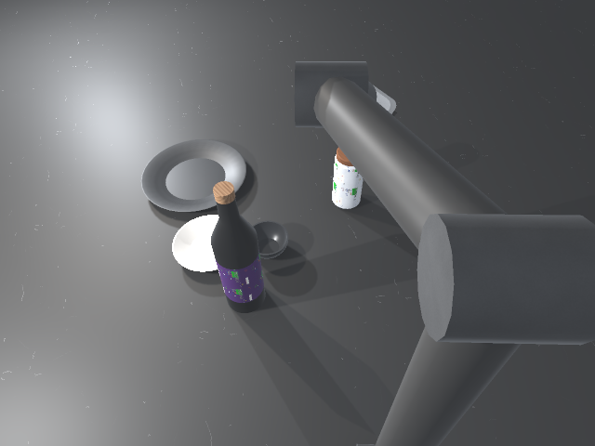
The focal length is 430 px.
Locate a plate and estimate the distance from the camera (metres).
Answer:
[191, 174], 1.063 metres

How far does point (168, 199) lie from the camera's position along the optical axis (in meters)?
1.002

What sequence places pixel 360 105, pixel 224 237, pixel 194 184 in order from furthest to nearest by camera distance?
pixel 194 184, pixel 224 237, pixel 360 105

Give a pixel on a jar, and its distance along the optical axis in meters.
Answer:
(346, 182), 0.916 meters

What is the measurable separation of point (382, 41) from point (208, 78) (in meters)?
0.609

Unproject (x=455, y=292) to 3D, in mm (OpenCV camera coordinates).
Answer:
(69, 30, 188)

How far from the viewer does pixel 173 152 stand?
1098 mm

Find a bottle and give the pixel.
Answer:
(236, 253)

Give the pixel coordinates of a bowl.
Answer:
(271, 238)

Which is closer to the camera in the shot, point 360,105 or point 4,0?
point 360,105

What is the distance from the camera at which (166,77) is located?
4.431 ft

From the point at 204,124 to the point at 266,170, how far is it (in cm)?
26.0

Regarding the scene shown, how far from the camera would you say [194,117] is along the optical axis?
3.992 ft

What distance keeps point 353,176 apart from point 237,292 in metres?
0.344

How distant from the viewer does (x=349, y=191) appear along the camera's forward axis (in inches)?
36.88

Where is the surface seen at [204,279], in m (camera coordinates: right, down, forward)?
(-0.189, 0.114, 0.872)

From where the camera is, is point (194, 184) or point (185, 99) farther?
point (185, 99)

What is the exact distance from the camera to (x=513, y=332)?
19.6cm

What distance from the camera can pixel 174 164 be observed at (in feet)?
3.555

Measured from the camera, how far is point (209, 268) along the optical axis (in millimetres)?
868

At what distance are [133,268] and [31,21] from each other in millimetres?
1290
